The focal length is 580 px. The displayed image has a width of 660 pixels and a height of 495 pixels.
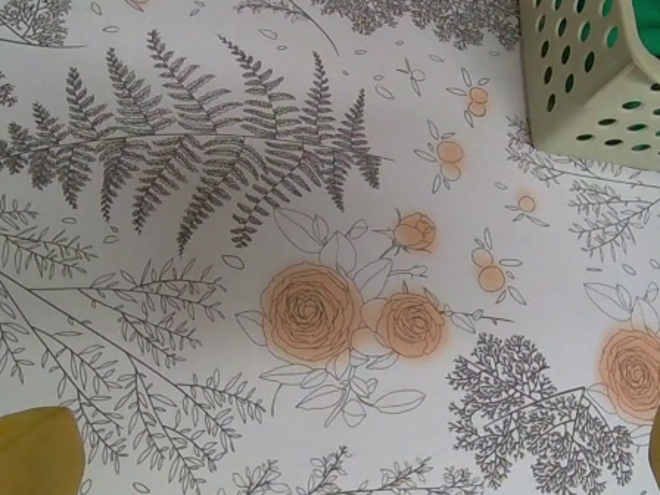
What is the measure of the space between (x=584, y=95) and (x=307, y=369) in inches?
6.07

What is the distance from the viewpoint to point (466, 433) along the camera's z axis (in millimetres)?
225

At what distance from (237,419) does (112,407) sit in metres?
0.043

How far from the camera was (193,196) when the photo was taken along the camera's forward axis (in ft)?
0.760

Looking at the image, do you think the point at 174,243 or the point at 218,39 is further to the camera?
the point at 218,39

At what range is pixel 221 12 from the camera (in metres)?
0.259

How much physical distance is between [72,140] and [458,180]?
0.163m

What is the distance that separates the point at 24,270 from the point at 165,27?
0.119 meters

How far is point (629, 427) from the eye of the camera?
23.9 cm

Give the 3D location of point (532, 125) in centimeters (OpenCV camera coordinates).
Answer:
(9.8, -5.9, 27.1)

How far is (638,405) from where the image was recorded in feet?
0.796

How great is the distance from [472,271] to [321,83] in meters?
0.108

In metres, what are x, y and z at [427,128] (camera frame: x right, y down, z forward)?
(0.046, -0.055, 0.263)

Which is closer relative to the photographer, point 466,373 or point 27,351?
point 27,351

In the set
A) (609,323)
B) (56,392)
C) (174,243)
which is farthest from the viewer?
(609,323)

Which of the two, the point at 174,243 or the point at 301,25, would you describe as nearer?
the point at 174,243

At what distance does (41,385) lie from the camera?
0.201m

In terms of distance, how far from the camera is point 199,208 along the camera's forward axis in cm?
23.1

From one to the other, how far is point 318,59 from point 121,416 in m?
0.170

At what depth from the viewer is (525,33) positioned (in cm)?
28.3

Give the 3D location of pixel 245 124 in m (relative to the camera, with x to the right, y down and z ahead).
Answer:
(-0.036, -0.053, 0.245)

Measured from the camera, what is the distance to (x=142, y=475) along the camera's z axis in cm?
19.9

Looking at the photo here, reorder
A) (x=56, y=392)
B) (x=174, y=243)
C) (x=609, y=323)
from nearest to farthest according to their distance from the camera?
1. (x=56, y=392)
2. (x=174, y=243)
3. (x=609, y=323)
